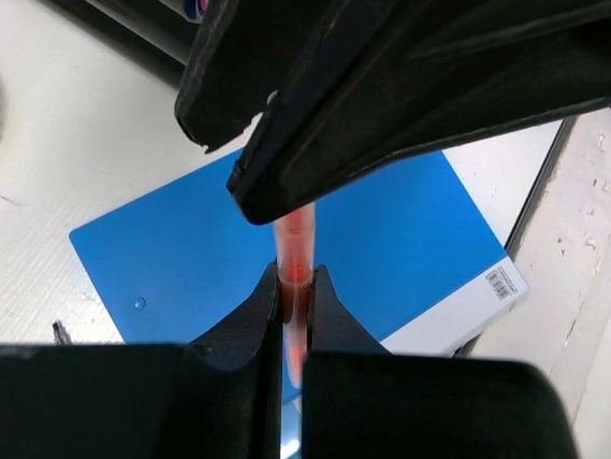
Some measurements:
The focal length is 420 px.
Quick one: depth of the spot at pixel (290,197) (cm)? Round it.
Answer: about 7 cm
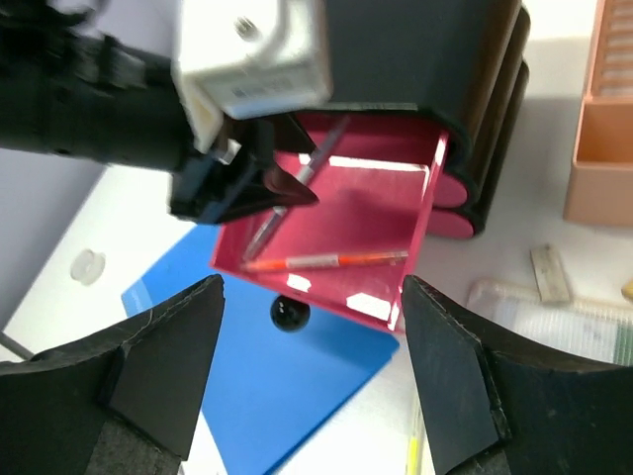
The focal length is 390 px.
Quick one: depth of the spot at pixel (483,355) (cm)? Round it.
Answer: about 7 cm
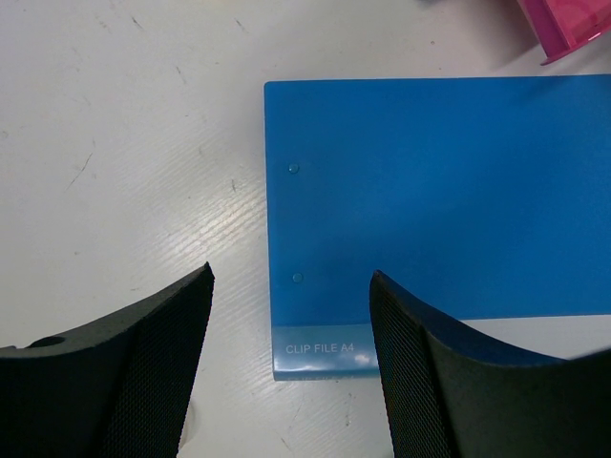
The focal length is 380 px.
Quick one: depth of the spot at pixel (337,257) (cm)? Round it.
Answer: about 30 cm
